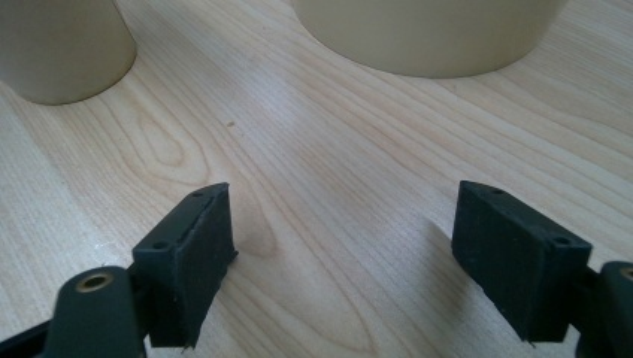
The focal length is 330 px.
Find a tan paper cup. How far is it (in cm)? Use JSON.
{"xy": [414, 38], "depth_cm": 12.7}
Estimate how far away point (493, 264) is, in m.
0.074
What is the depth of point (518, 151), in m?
0.123
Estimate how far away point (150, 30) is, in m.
0.159
